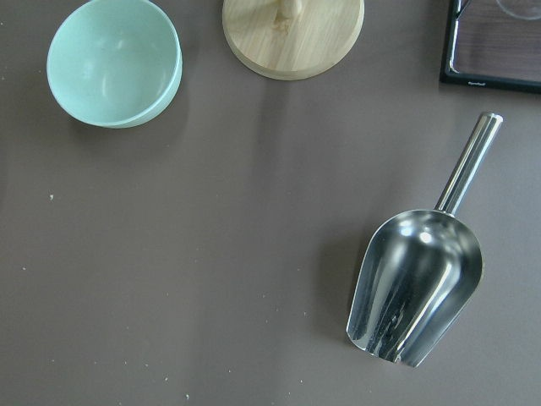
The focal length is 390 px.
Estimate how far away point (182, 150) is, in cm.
41.7
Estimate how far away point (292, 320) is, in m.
0.383
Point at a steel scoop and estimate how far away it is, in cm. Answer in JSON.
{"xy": [419, 282], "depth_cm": 35.3}
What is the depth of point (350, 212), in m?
0.390
